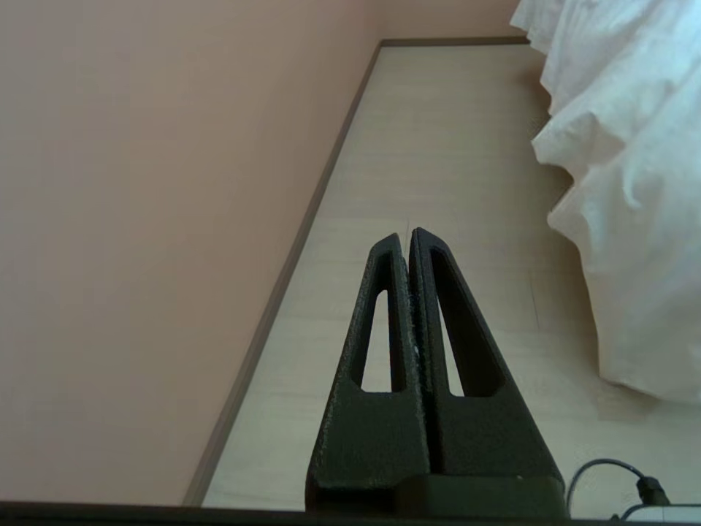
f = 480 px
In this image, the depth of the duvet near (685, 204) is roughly 58.5 cm.
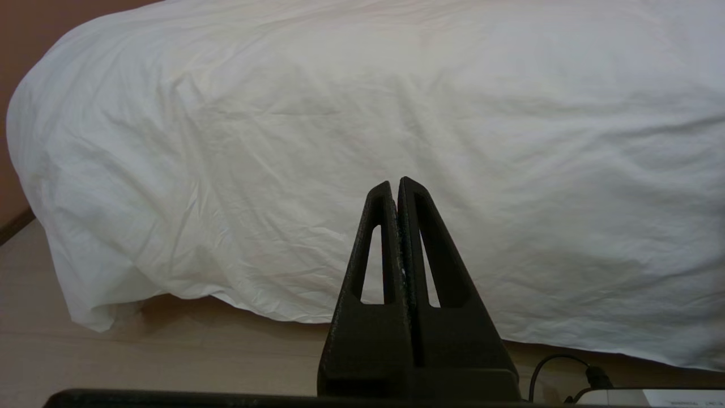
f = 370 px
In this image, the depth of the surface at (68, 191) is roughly 54.2 cm.
